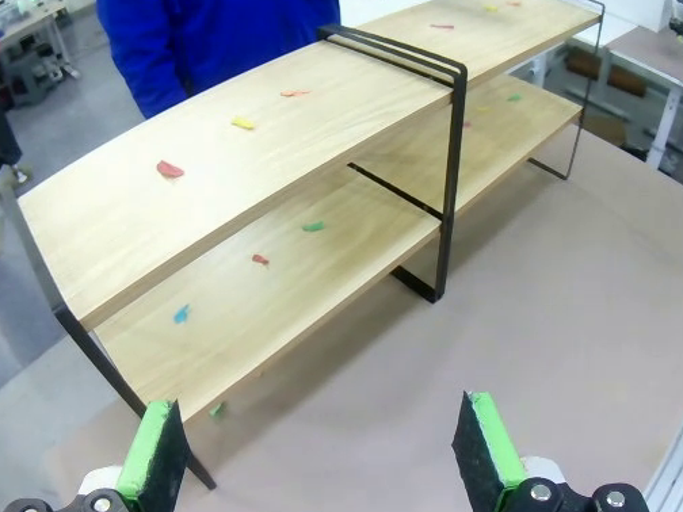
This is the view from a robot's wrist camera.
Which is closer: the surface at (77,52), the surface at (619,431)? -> The surface at (619,431).
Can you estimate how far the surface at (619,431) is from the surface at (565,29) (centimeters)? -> Approx. 54.5 cm.
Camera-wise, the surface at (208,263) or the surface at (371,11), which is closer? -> The surface at (208,263).
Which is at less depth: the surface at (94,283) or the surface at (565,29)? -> The surface at (94,283).
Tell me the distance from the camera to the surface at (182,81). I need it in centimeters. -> Approx. 81.4 cm.
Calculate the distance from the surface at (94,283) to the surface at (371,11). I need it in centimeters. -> Approx. 153.4 cm.
